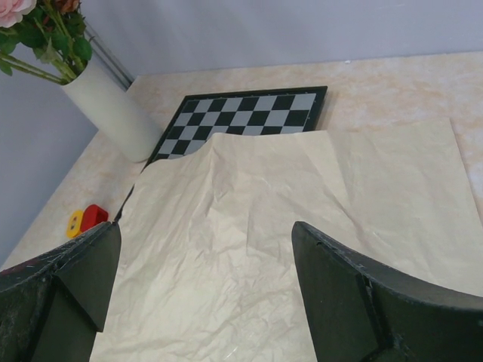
Q: Distance, please: fingertips to the paper at (206, 303). Tell me briefly.
A: Measured at the fingertips, my distance to the paper at (206, 303) is 31.9 cm.
